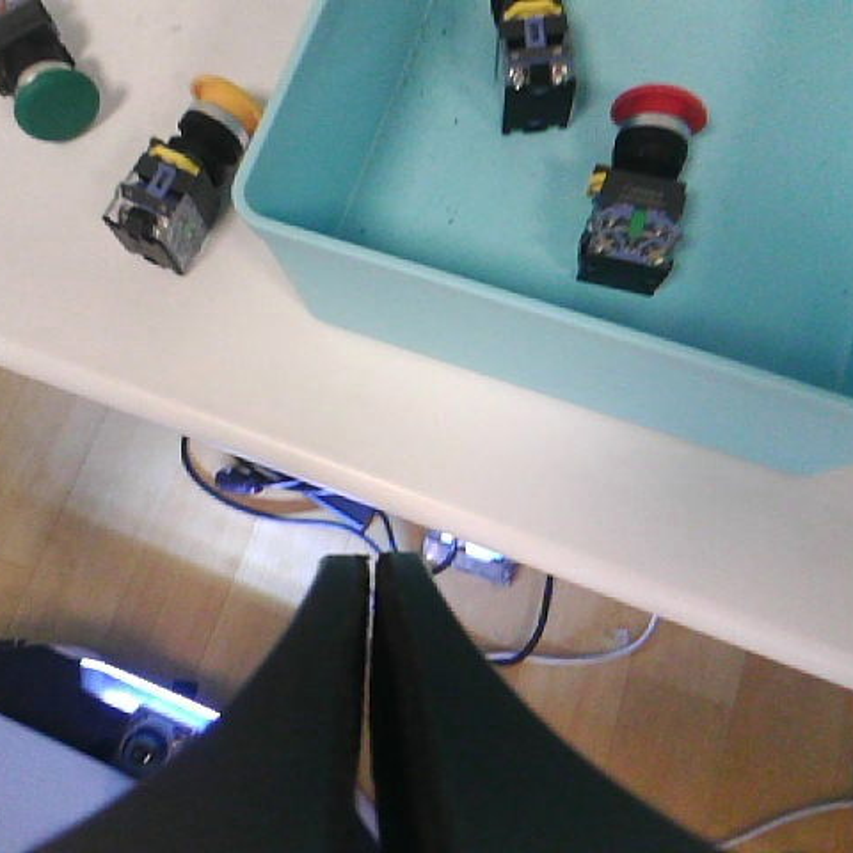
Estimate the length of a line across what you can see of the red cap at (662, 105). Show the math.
True size ≈ 3.6 cm
Opposite edges: (616, 100), (706, 111)
Size in the image = √((706 - 616)² + (111 - 100)²) = 91 px
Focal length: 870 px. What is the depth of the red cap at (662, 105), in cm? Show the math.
Depth = focal length · true size / size in the image = 870 · 3.6 / 91 = 34.4 cm
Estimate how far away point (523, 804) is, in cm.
6.2
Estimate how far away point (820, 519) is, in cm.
34.6
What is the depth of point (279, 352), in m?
0.377
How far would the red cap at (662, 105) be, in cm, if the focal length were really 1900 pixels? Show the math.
Depth = focal length · true size / size in the image = 1900 · 3.6 / 91 = 75.2 cm
